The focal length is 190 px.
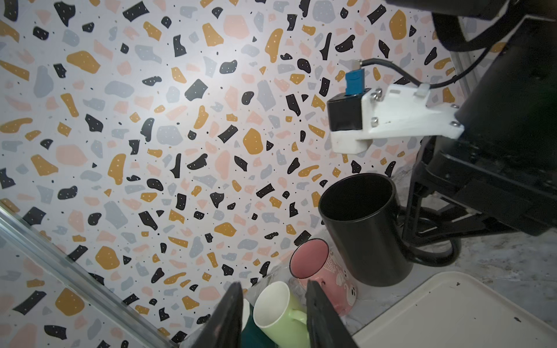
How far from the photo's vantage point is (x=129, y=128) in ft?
1.601

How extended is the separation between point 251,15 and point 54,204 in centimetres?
66.1

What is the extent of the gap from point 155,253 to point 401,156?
0.798m

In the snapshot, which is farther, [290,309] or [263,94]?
[263,94]

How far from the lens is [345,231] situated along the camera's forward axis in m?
0.197

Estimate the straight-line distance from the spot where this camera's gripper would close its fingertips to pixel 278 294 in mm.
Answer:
344

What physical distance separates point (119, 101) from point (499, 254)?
2.608 feet

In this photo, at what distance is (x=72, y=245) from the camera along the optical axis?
0.514 meters

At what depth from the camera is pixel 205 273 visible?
60.1 centimetres

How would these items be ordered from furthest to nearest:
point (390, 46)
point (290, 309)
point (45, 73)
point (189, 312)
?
point (189, 312) → point (390, 46) → point (45, 73) → point (290, 309)

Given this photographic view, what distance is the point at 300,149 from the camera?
1.889ft

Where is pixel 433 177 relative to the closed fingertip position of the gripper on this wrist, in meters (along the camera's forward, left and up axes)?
(0.039, -0.109, 0.054)

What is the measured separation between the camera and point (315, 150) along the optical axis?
583mm

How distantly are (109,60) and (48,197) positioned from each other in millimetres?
348

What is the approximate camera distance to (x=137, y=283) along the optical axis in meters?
0.568

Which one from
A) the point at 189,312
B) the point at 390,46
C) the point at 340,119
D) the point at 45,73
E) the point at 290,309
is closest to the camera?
the point at 340,119

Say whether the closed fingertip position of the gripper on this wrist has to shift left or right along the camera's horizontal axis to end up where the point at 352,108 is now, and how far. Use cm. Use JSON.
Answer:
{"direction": "right", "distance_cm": 6.4}

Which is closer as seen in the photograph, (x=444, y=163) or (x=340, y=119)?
(x=444, y=163)

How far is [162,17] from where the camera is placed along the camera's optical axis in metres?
0.459

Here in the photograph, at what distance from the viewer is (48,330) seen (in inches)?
17.00

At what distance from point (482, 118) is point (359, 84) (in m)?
0.080

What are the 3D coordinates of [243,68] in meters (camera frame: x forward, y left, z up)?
(0.508, 0.082, 0.277)

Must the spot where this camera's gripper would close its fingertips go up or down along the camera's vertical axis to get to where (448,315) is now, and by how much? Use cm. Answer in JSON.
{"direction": "down", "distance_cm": 12.5}

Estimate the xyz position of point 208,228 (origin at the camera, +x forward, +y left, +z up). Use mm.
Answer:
(575, 195, -124)

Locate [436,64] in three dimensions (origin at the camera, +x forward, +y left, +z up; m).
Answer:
(0.583, -0.482, 0.330)

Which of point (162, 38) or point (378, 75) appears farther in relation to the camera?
point (378, 75)

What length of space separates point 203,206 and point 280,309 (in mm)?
322
